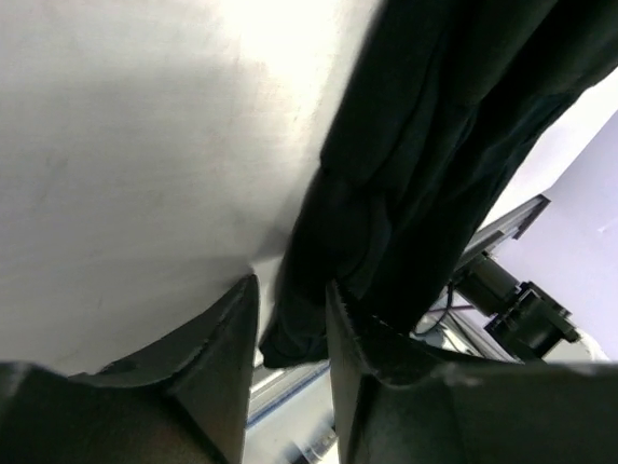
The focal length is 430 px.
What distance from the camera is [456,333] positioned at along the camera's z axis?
843 millimetres

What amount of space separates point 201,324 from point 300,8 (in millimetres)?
71

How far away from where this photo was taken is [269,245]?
142 mm

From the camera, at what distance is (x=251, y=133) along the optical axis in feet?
0.32

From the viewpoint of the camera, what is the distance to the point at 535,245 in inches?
31.02

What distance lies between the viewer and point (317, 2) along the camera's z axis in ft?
0.28

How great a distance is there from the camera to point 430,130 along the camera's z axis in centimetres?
13.2

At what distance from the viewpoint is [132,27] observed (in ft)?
0.21

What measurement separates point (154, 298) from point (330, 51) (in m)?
0.08

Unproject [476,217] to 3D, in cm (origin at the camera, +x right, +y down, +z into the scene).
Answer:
(6.6, -0.6, 16.6)

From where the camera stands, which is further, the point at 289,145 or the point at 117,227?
the point at 289,145

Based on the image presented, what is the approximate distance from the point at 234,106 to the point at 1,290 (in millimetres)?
58

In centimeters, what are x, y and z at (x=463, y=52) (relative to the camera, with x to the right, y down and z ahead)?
(4.1, -4.8, 11.3)

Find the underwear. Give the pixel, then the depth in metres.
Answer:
(439, 134), 0.133 metres

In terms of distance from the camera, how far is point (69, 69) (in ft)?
0.20

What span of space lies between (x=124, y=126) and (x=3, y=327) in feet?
0.16

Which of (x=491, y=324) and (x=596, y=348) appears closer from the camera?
(x=596, y=348)

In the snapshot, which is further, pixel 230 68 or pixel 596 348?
pixel 596 348
